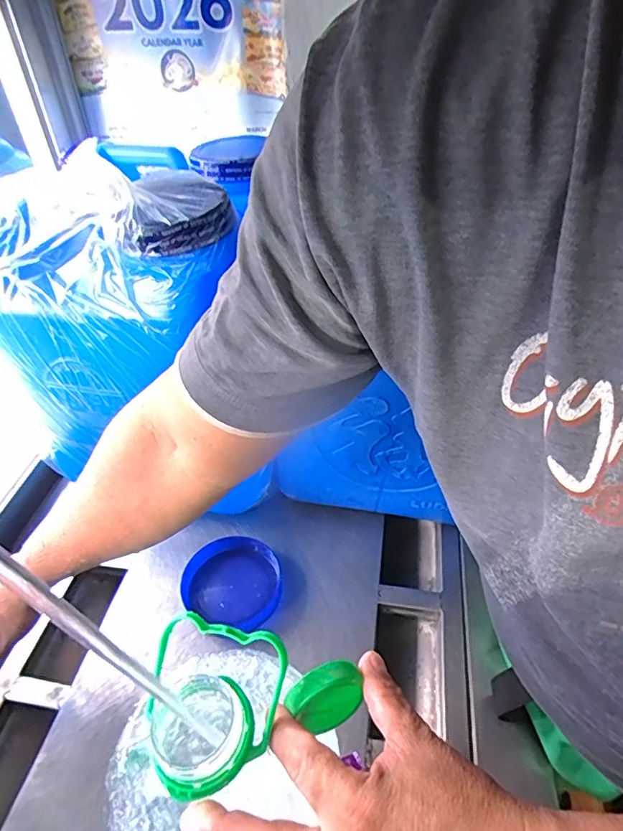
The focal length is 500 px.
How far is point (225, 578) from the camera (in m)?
0.63
